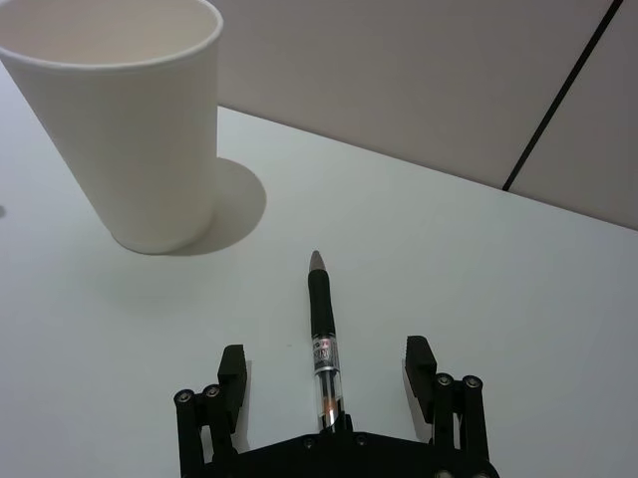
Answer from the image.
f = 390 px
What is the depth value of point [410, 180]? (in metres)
0.293

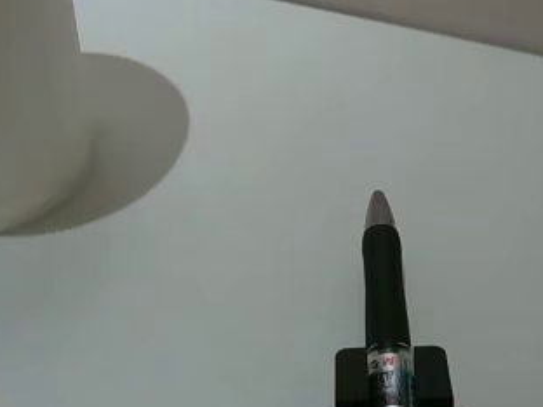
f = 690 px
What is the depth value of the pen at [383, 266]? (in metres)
0.178

